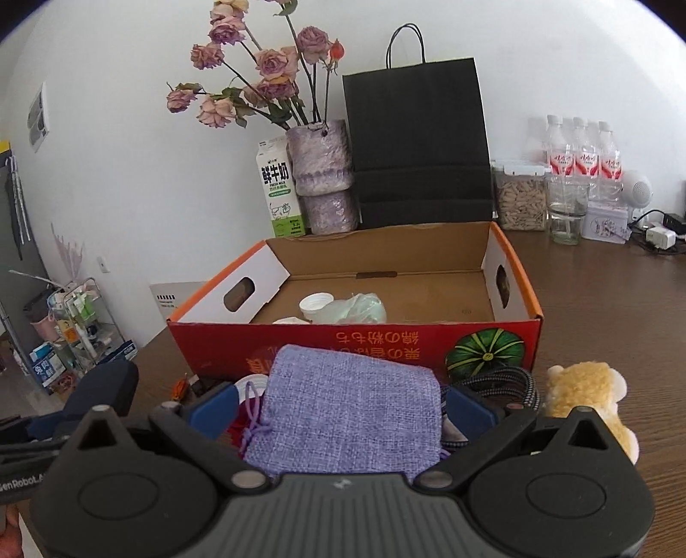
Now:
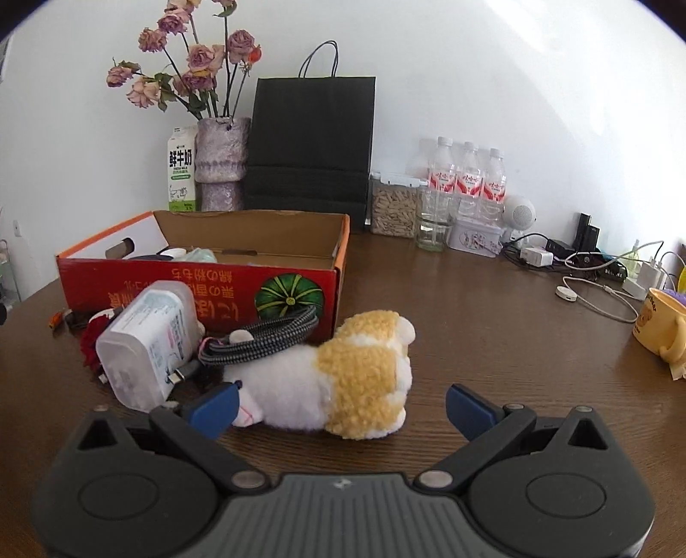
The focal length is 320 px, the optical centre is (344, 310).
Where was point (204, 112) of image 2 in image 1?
[290, 121]
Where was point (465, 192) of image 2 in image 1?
[585, 173]
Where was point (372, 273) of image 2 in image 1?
hidden
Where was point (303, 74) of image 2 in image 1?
[389, 64]
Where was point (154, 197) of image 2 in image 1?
[253, 218]
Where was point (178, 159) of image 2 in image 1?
[273, 174]
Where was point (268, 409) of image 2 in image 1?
hidden
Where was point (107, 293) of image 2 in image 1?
[244, 359]
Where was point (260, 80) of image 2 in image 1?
[345, 78]
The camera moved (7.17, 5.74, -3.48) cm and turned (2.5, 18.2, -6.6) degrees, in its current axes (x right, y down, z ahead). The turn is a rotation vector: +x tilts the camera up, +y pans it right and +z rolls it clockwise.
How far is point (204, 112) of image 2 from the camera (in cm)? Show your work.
Match in image 1: (290, 121)
Lens distortion: too large to triangulate
Depth ≈ 58.0 cm
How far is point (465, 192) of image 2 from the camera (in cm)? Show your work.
Match in image 1: (585, 173)
Lens distortion: too large to triangulate
Depth ≈ 62.9 cm
